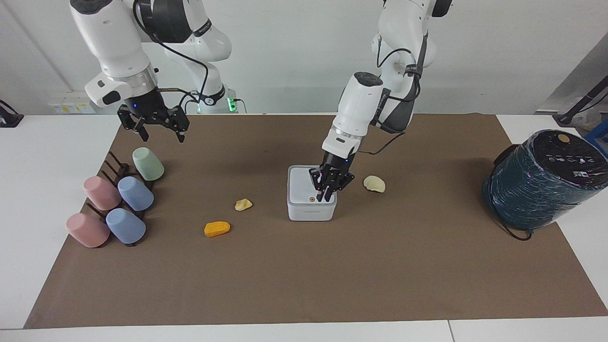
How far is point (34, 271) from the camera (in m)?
0.84
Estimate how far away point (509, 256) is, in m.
0.91
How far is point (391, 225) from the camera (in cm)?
95.3
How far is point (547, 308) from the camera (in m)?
0.82
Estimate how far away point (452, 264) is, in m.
0.88
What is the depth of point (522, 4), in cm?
154.0
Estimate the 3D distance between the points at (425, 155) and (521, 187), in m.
0.34
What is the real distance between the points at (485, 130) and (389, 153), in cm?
44.4
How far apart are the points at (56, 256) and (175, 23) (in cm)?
78.5
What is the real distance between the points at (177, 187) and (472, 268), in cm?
98.8
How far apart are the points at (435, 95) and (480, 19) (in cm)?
52.4
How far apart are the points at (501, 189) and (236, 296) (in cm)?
87.5
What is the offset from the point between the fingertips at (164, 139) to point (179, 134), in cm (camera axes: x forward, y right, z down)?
-2.4, 5.1, -0.9
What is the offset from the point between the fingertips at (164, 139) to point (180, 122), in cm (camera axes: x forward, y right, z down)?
-6.5, 6.9, -3.3
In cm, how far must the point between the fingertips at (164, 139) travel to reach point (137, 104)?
14.8
